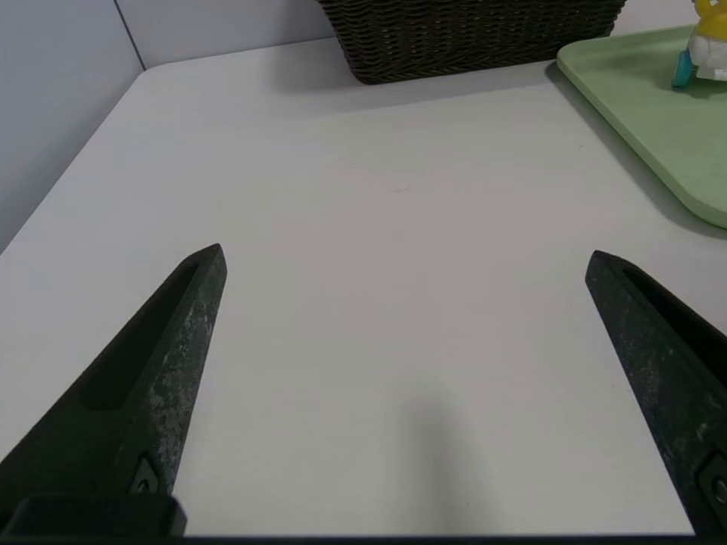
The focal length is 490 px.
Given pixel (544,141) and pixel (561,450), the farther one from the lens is pixel (544,141).
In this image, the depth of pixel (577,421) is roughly 18.7 centimeters.
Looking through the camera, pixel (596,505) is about 16.4 centimeters away.
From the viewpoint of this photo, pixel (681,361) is 8.4 centimeters away.
